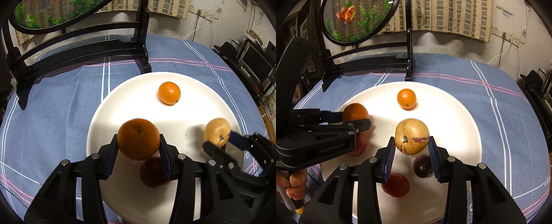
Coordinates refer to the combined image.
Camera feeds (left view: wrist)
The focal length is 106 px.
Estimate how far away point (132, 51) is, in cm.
22.7
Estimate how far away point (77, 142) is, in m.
0.129
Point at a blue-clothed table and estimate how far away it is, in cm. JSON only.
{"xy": [51, 107], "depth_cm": 15.3}
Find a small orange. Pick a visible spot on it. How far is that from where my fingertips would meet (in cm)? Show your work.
Where the fingertips would meet: at (137, 137), depth ≈ 13.1 cm
Small orange: at (169, 93), depth ≈ 15.6 cm
Forward = object depth - fingertip depth = 15.6 - 13.1 = 2.5 cm
Right of the fingertips ≈ 4.8 cm
Down from the fingertips ≈ -5.9 cm
Straight-line distance = sqrt(forward^2 + right^2 + down^2) = sqrt(2.5^2 + 4.8^2 + (-5.9)^2) = 8.0 cm
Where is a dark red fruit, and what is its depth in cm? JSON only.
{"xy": [153, 174], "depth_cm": 9.0}
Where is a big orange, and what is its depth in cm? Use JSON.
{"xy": [138, 138], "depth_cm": 9.4}
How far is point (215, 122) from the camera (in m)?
0.105
